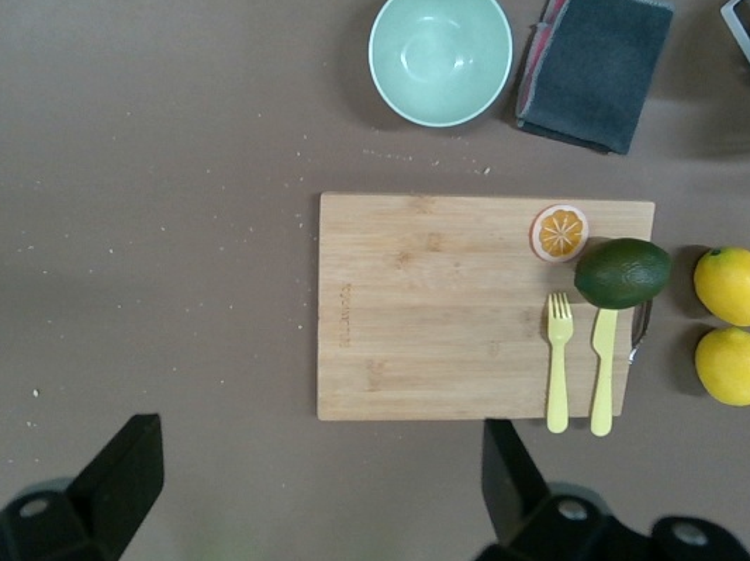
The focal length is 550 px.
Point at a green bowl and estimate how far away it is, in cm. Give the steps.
Position in the image: (441, 49)
Edges: (367, 51), (512, 51)
Span in pixels = 512 − 367 = 145 px
Real span ≈ 12.1 cm
Distance = focal length × real span ÷ span in pixels = 550 × 12.1 ÷ 145 = 45.9 cm
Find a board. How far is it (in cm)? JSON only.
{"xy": [459, 301], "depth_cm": 54.2}
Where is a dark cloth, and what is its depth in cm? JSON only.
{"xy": [595, 61], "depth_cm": 49.5}
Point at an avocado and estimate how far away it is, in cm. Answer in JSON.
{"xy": [624, 272], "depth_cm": 48.4}
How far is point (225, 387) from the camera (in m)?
0.56
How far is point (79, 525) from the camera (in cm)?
10.6
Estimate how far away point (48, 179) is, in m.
0.50
